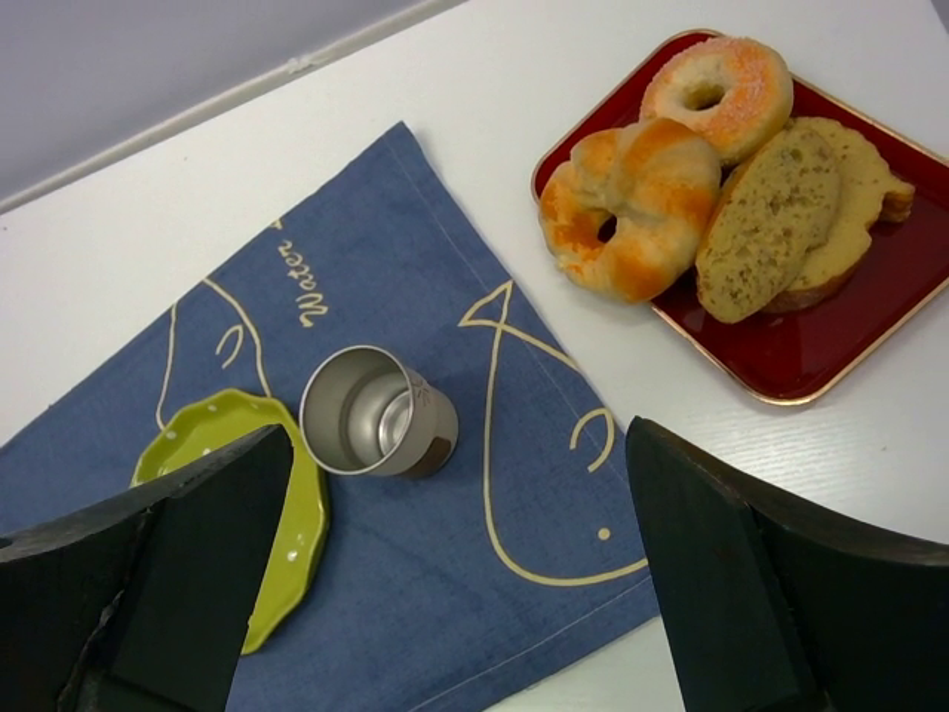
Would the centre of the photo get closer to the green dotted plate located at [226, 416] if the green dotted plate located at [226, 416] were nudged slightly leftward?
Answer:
no
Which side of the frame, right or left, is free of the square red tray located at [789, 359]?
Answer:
left
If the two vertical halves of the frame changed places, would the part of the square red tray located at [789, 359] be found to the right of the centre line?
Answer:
no
